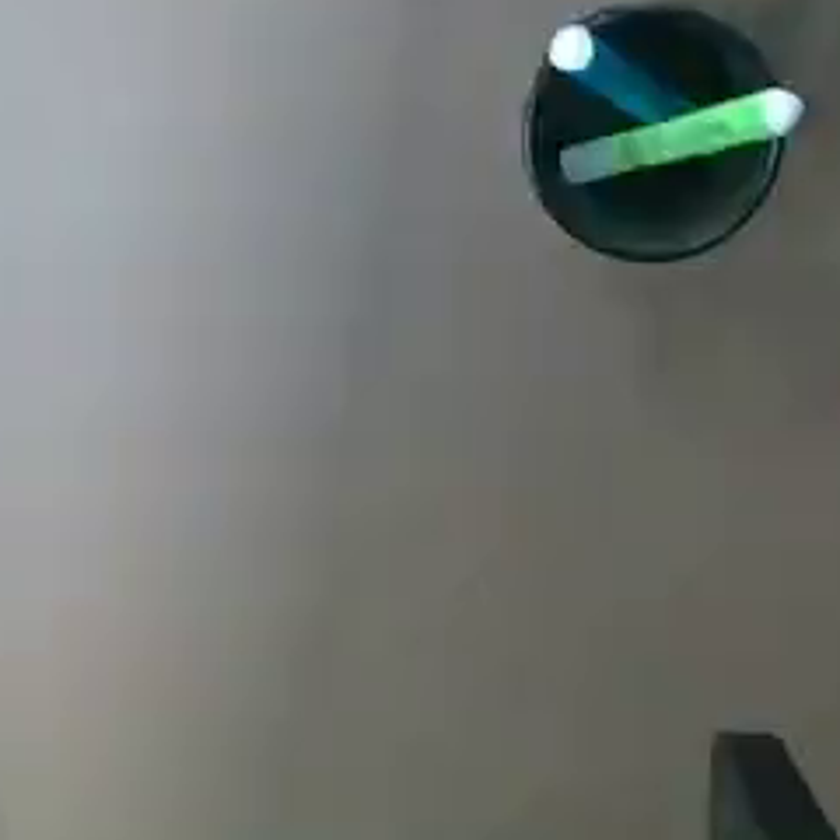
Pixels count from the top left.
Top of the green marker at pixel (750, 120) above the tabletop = 12 cm
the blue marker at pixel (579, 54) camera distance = 45 cm
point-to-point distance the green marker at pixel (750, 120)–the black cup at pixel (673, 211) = 5 cm
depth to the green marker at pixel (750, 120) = 45 cm
